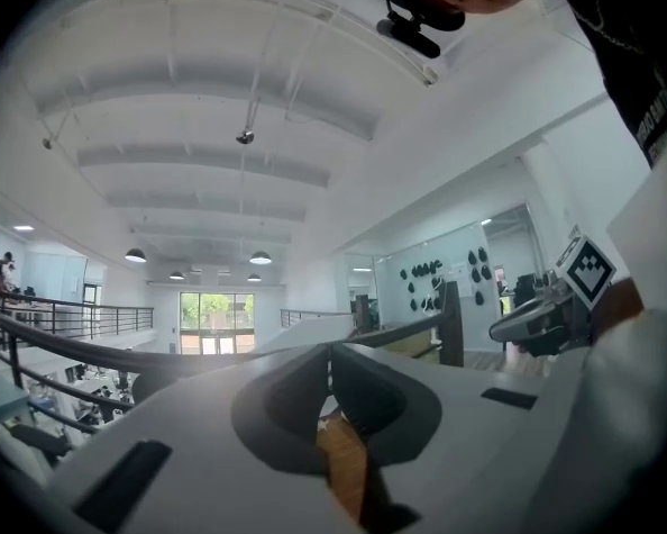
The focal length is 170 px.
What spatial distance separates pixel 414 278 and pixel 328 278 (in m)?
1.970

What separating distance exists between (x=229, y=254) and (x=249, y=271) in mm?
962

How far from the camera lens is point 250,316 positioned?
576.1cm

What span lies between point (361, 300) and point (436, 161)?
6.406ft

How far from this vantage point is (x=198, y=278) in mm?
5195

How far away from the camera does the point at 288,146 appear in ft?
7.885

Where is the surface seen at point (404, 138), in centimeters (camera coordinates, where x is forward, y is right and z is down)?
(167.3, 87.9, -154.2)

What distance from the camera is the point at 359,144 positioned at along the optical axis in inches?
89.45

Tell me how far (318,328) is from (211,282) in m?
5.009

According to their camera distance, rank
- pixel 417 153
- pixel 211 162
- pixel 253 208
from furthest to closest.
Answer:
pixel 253 208
pixel 211 162
pixel 417 153

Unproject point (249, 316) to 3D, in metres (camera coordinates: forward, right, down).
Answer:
(5.736, -3.075, 1.851)

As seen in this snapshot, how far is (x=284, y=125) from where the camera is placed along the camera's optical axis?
195.3cm

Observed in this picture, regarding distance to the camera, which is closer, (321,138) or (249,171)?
(321,138)

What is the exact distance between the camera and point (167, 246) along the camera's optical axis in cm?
428.4

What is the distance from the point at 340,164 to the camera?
2.892m

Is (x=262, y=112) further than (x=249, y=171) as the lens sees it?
No

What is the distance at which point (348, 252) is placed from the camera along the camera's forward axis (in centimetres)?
390.1

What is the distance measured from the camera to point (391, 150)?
187.7 cm

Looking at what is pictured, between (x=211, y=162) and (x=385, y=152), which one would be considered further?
(x=211, y=162)

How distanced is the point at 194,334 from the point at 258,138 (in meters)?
6.833

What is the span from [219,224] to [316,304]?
3576 millimetres

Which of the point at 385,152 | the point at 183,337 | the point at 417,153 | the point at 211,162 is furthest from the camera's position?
the point at 183,337

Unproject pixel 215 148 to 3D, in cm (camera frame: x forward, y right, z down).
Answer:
(212.6, -199.0, -199.7)
